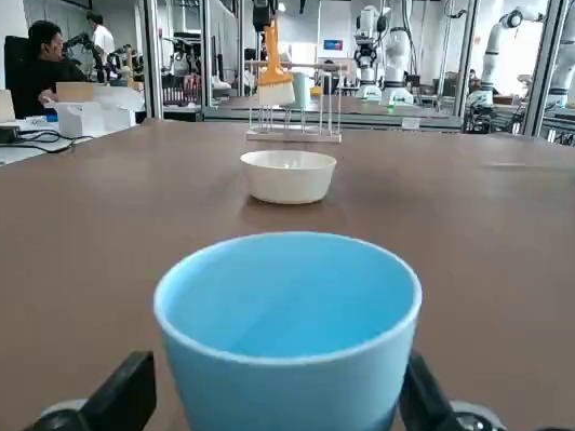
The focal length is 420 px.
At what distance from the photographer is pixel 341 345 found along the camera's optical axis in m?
0.155

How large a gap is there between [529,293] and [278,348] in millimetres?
230

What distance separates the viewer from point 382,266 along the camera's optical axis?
14.0cm

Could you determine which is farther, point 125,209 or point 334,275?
point 125,209

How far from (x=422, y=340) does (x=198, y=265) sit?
0.525 feet

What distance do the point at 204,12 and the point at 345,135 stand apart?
1.181m

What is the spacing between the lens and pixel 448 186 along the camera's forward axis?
61.5 cm

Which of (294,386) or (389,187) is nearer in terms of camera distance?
(294,386)

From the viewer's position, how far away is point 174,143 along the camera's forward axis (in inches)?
36.66

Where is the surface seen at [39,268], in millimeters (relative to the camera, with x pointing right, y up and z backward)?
(-187, -40, -321)

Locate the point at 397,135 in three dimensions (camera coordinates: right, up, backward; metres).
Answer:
(0.318, 0.231, -1.207)

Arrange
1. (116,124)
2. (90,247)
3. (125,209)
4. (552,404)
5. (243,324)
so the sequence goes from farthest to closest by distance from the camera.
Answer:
(116,124), (125,209), (90,247), (552,404), (243,324)

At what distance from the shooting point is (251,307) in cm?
15.5

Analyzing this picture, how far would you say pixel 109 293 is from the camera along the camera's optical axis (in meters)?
0.287

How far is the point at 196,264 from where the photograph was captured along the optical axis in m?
0.139

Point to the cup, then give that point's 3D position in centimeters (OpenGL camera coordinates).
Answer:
[288,336], at (0.0, -4.6, -16.0)

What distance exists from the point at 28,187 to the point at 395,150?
68.7 centimetres

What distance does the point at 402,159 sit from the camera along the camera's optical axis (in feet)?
2.719
